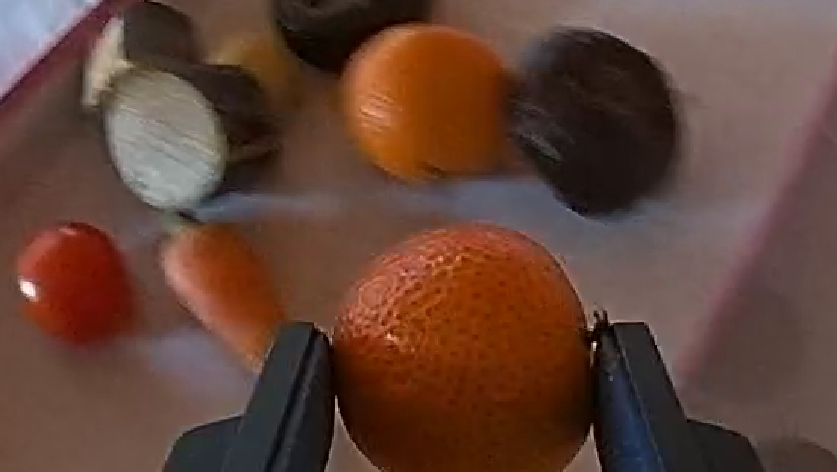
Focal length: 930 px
Query: Would nudging the camera leftward bring the carrot closer to the middle of the view?
Result: yes
Query: For a time-of-flight sensor at the lens, would the orange seen at (460, 343) or the carrot return its echo earlier? Answer the orange seen at (460, 343) or the carrot.
Result: the orange
Query: A speaker who always confuses left and right asks for 'the right one' of the carrot and the dark brown fruit seen at (595, 117) in this picture. Which do they actually want, the carrot or the dark brown fruit seen at (595, 117)?
Result: the carrot
Query: In a depth image where larger numbers mean farther from the camera, which would have the larger value, the carrot or the orange seen at (460, 343)?
Result: the carrot
Query: From this camera angle, which side of the dark brown fruit seen at (595, 117) should you search to find the orange seen at (460, 343): left or right?
Result: left
